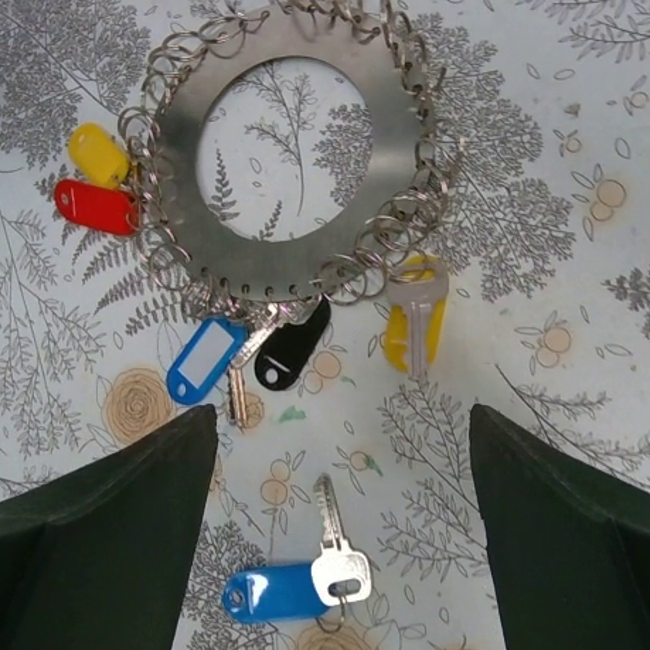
Operator: To push the yellow-tagged key at (98, 156) away from the blue tag at (271, 594), which side of the yellow-tagged key at (98, 156) does my hand go on, right or left, from the camera's view?
Robot: right
Operator: After rotating the photo 90 degrees clockwise, is the yellow-tagged key at (98, 156) higher or lower than the yellow key at (397, 326)?
Robot: higher
Operator: On a mirror-reversed display of this view, which side of the blue tag at (271, 594) would the yellow key at (397, 326) show up on, right or left?
Robot: left
Operator: If a printer prints this photo starting from its top edge, which of the yellow key at (397, 326) or the yellow-tagged key at (98, 156) gets printed first?
Robot: the yellow-tagged key
